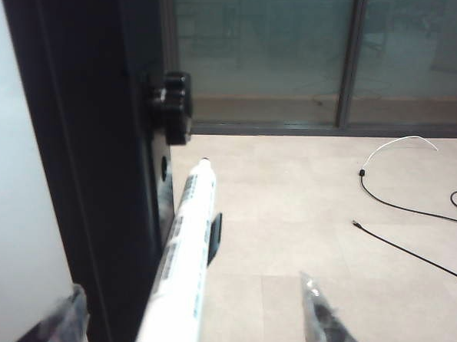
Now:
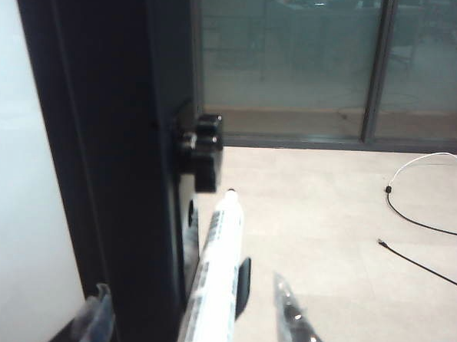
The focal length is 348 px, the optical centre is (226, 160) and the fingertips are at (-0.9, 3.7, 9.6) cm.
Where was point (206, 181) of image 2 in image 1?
[176, 132]
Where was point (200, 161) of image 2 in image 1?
[169, 113]
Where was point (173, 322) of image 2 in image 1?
[150, 266]
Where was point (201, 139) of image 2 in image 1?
[170, 93]
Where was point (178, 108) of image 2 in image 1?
[148, 64]
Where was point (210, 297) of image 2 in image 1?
[184, 243]
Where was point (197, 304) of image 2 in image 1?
[172, 249]
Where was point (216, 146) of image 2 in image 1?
[184, 100]
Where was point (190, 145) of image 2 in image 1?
[160, 99]
